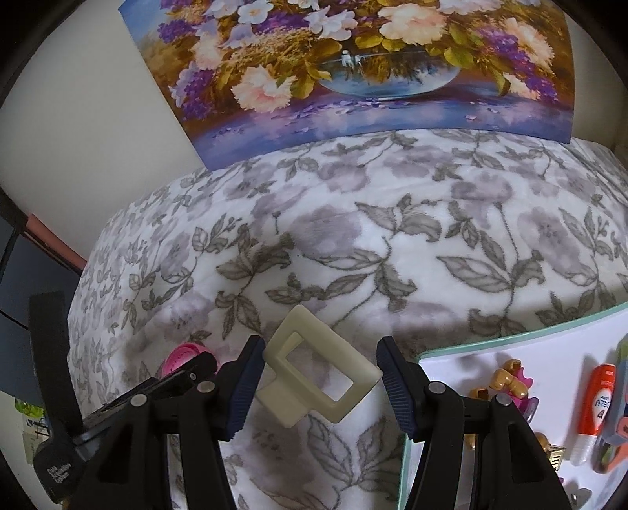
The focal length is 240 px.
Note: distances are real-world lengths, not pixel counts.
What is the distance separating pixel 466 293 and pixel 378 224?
89 mm

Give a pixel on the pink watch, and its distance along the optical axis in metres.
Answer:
[185,353], 0.193 metres

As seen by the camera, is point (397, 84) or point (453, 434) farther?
point (397, 84)

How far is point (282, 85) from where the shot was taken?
0.749 feet

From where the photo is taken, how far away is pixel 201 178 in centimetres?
35.6

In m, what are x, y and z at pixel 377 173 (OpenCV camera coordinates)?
(0.060, -0.106, 0.226)

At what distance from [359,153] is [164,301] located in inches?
11.36

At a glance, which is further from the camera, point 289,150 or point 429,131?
point 289,150

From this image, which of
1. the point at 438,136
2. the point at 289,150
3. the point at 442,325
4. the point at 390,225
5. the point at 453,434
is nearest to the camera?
the point at 453,434

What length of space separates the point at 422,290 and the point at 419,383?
3.88 inches

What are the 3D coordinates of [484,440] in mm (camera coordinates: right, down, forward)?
(53, 52, 49)

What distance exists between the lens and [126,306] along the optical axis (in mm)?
273

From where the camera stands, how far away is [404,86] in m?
0.203

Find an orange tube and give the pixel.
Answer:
(597, 404)

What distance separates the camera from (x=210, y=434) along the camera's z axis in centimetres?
5.2

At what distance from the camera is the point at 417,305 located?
156 millimetres

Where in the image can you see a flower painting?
[353,67]

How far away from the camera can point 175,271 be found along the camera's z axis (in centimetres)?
26.3

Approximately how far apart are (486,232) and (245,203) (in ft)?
0.849

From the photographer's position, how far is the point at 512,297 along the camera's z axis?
13.4 cm
